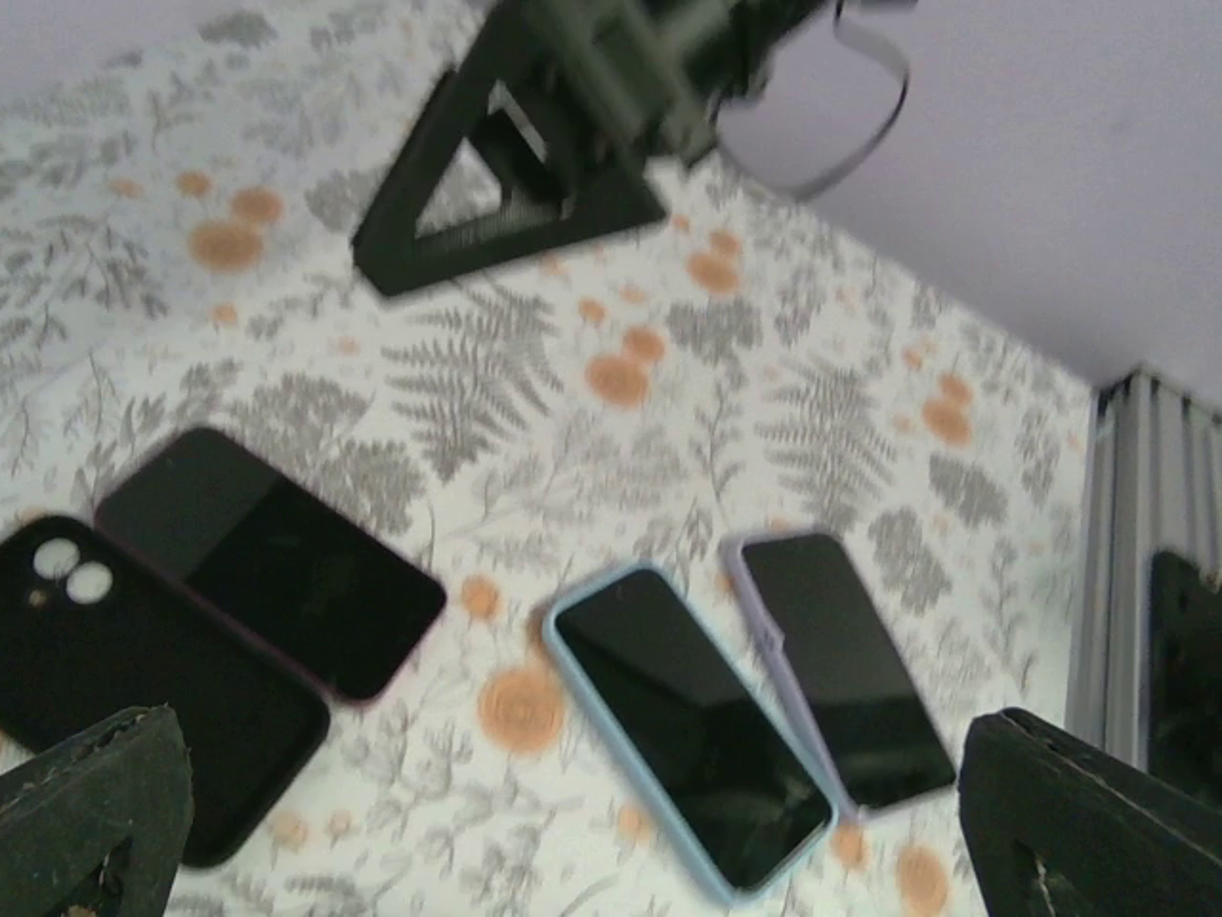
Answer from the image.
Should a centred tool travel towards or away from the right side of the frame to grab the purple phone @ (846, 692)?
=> towards
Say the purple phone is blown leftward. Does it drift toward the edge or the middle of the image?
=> the middle
